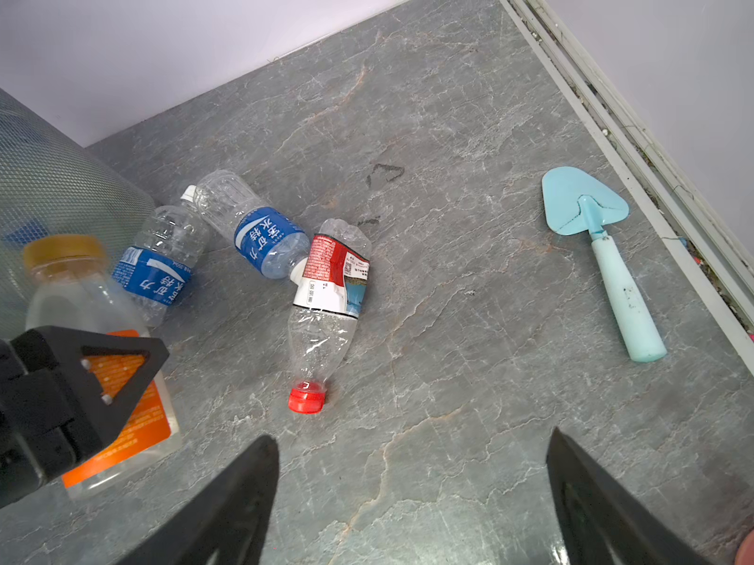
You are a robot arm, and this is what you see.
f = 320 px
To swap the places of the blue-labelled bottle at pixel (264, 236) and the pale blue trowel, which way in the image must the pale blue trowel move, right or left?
left
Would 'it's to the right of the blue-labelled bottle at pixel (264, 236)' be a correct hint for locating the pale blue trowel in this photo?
yes
